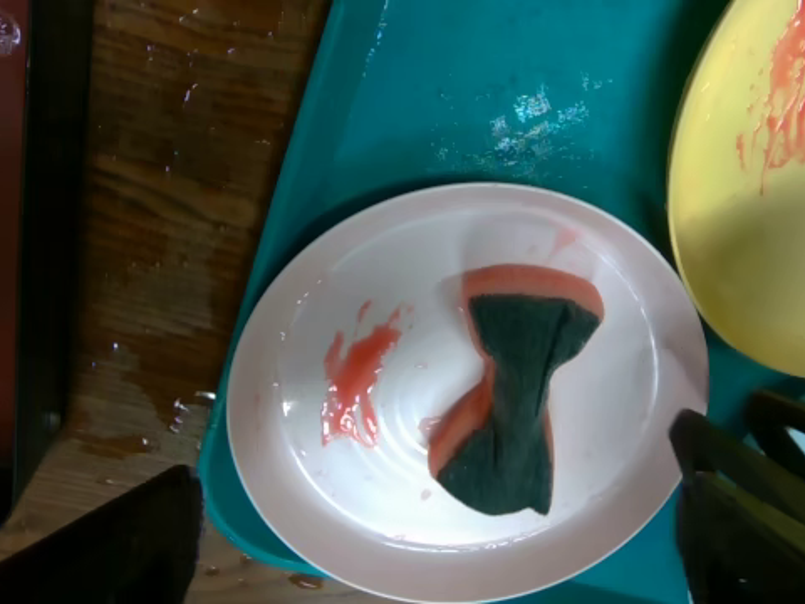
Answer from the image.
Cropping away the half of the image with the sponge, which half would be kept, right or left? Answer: left
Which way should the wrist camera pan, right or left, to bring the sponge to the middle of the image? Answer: right
